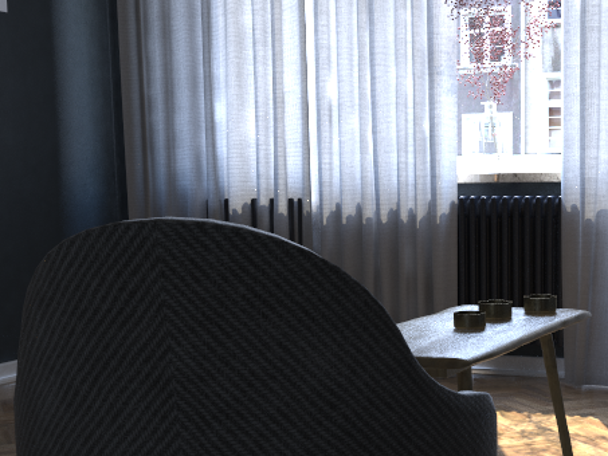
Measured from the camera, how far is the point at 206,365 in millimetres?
1276

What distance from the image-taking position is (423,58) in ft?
15.8

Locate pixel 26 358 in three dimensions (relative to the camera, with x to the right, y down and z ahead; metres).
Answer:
(-0.33, 0.15, 1.42)

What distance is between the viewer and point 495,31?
16.7 ft

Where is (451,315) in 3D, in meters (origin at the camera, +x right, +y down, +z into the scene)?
(0.31, 0.19, 2.51)

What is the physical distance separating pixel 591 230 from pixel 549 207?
0.69 ft

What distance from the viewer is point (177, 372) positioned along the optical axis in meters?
1.28

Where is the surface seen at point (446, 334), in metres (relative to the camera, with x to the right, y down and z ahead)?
(0.27, 0.20, 2.22)

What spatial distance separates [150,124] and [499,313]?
131 inches

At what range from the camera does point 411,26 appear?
4845mm

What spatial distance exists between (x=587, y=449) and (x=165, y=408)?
98.2 inches

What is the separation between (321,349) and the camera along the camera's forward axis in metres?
1.29

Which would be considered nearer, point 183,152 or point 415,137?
point 415,137

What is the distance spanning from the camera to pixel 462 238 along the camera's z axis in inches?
189

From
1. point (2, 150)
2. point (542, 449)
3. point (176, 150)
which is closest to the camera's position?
point (542, 449)

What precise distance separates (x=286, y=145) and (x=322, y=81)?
346mm

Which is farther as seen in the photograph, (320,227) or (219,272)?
(320,227)

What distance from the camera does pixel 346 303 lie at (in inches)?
50.8

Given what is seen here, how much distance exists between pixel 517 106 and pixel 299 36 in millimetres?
960

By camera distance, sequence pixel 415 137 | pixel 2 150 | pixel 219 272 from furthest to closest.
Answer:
pixel 2 150
pixel 415 137
pixel 219 272

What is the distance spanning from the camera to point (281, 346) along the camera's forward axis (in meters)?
1.27

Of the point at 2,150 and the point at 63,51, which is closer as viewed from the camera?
the point at 2,150

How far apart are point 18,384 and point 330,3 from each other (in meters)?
3.76
